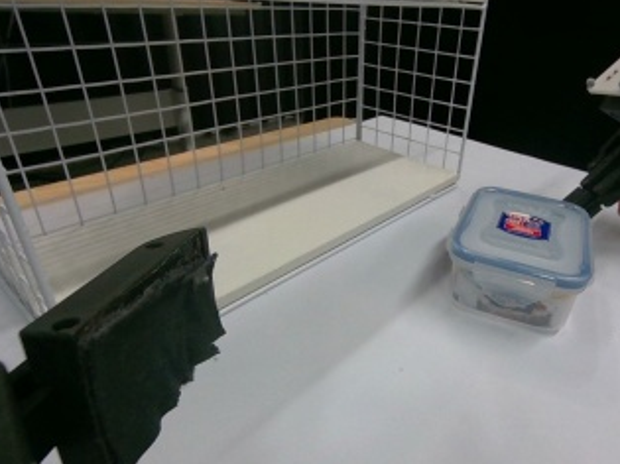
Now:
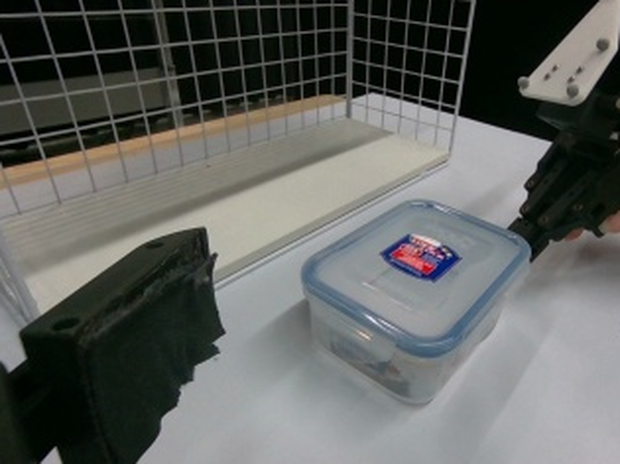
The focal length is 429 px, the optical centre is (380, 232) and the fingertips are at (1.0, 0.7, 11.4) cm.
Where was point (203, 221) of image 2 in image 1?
[219, 242]
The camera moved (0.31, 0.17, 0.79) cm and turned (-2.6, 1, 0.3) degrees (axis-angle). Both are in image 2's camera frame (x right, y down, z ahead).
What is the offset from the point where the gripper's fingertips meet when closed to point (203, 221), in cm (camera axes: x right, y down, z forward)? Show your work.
Match in image 1: (219, 242)
Lens distortion: small
Without the rotation = (219, 242) rotated by (2.6, -1, -0.3) degrees = (210, 223)
Disparity in x = 210 - 203 = 7 px, too small to triangulate
Depth by eye ≈ 32.3 cm
Right of the camera = (x - centre x) · depth / focal length = (203 - 380) · 32.3 / 429 = -13.3 cm
Down from the camera = (y - centre y) · depth / focal length = (221 - 232) · 32.3 / 429 = -0.8 cm
Offset = (right, down, depth) - fingertips = (-13.3, -0.8, 32.3) - (1.0, 0.7, 11.4) = (-14.3, -1.5, 20.9) cm
Between the fingers? no
